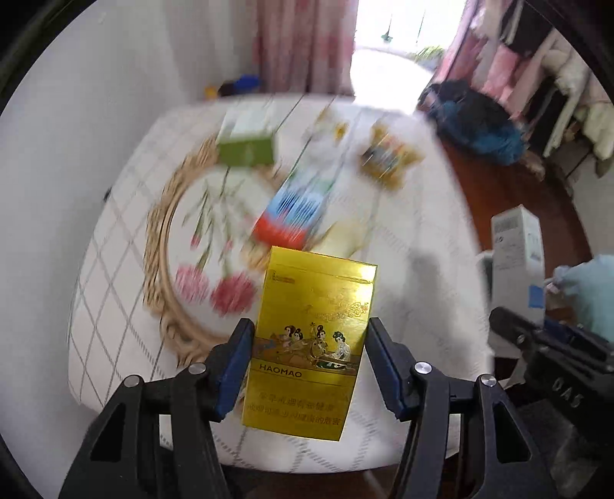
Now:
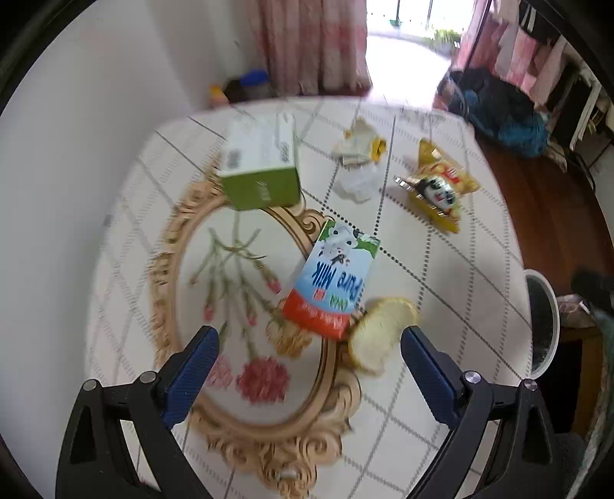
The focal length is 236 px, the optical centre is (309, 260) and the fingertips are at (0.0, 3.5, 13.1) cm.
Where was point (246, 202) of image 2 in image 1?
[235, 160]
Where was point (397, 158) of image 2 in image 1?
[357, 141]
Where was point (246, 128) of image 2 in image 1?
[240, 108]
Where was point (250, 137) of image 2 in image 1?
[242, 115]
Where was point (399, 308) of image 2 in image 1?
[347, 235]
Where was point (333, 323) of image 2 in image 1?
[291, 234]
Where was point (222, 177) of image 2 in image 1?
[217, 143]
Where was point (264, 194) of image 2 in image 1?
[249, 156]
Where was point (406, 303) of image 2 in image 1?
[353, 231]
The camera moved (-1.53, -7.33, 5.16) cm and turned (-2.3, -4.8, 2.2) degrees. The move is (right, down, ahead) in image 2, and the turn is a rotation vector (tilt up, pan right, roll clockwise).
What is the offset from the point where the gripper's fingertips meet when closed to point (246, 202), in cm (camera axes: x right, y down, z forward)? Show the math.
In image 1: (235, 160)
Lens distortion: too large to triangulate
Depth by eye ≈ 21.1 cm
Right of the camera ≈ -5.9 cm
Down from the camera ≈ -5.4 cm
Offset = (right, down, depth) - fingertips = (-5.9, -5.4, 21.1) - (0.0, 3.5, 13.1) = (-5.9, -8.9, 8.0) cm
If I closed now, would that point be between the fingertips? no
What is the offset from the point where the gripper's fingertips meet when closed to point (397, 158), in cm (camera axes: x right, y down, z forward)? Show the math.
In image 1: (357, 141)
Lens distortion: too large to triangulate
Depth by eye ≈ 24.5 cm
Right of the camera ≈ 10.4 cm
Down from the camera ≈ -11.9 cm
Offset = (right, down, depth) - fingertips = (10.4, -11.9, 24.5) - (0.0, 3.5, 13.1) = (10.4, -15.4, 11.4) cm
If I closed now, would that point be between the fingertips? no
